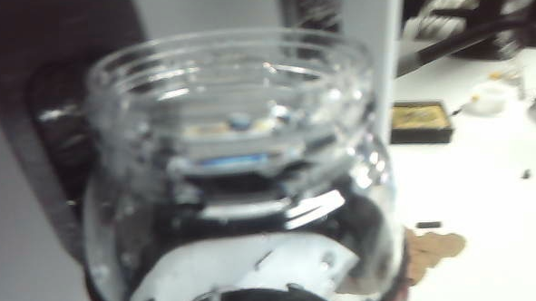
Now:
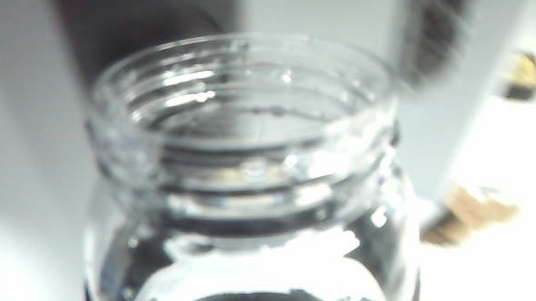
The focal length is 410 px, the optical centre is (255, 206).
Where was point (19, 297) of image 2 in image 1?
out of view
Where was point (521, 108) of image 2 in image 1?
[437, 150]
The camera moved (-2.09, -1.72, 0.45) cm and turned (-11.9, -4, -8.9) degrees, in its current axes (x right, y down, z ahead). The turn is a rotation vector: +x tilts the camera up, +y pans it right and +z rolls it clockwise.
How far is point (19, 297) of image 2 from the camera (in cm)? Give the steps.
Match in image 1: out of view, so can't triangulate
Depth ≈ 13.9 cm
